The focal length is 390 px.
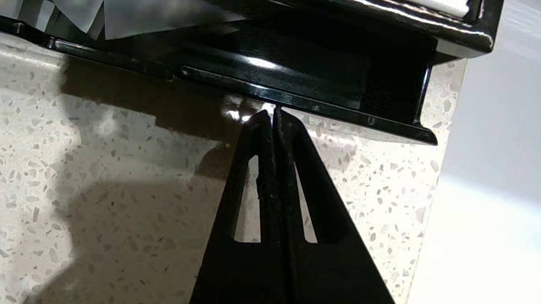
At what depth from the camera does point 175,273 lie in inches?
6.62

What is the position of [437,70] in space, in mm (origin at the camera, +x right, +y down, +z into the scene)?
(78, -39, 186)

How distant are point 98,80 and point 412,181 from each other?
14.9 cm

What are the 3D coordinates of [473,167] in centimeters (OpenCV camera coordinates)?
(17.7, 1.3, 35.4)

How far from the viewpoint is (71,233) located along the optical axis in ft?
0.52

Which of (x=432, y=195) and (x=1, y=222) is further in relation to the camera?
(x=432, y=195)

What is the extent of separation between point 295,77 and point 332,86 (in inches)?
0.59

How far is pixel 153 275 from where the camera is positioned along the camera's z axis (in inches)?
6.55

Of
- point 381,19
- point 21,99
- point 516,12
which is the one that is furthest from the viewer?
point 516,12

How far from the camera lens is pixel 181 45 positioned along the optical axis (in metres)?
0.14

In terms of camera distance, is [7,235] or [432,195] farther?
[432,195]

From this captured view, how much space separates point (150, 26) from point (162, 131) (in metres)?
0.05

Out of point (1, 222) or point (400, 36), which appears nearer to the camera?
point (400, 36)

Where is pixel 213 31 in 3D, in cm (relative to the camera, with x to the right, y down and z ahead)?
(-2.2, -4.5, 14.1)

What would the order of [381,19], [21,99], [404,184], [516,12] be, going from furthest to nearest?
[516,12]
[404,184]
[21,99]
[381,19]

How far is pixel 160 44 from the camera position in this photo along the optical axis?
14.0cm

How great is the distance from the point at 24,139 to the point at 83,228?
0.147ft

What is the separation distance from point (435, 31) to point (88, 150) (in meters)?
0.14

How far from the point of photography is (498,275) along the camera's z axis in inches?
13.96

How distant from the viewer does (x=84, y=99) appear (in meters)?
0.16

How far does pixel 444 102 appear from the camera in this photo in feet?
0.62

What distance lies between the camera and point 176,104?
0.17 m

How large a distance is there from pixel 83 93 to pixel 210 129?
56 mm
